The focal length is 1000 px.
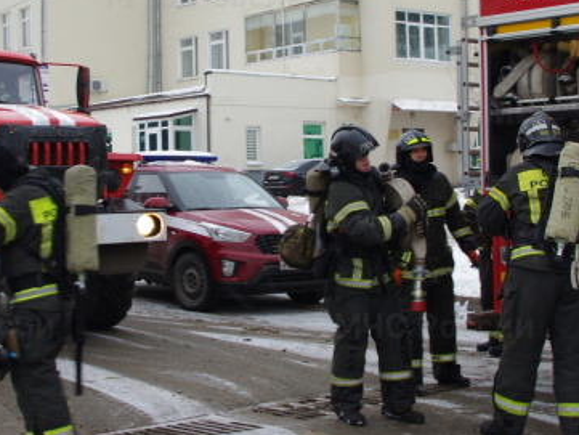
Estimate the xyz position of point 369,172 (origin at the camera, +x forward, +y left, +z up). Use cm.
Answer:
(616, -49, 28)

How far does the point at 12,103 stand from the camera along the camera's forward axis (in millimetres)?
9457

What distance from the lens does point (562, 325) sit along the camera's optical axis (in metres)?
5.72

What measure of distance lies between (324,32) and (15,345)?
1042 inches

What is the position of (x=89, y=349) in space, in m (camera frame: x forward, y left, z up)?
(8.60, 1.72, -1.13)

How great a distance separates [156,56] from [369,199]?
104 feet

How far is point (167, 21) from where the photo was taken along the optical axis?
119ft

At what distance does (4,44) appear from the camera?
3784 cm

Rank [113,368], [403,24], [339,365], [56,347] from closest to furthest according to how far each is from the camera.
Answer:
1. [56,347]
2. [339,365]
3. [113,368]
4. [403,24]

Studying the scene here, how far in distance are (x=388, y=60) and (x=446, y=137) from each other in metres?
3.27

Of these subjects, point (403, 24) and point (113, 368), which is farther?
point (403, 24)

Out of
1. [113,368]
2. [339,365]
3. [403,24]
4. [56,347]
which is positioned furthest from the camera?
[403,24]

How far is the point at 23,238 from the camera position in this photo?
5.09 metres

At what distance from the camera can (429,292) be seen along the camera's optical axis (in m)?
7.08

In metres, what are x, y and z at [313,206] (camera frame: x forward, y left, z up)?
(6.33, -0.15, 0.07)

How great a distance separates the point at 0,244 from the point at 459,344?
17.3ft

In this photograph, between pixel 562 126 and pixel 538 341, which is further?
pixel 562 126

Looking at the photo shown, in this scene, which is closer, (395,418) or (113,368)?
(395,418)

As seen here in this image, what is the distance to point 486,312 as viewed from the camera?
7.44 meters

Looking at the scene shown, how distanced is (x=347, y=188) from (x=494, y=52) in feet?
6.14

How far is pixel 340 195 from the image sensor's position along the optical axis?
6.06 metres

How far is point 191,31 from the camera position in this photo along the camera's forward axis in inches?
1384

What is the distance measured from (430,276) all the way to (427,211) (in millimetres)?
456
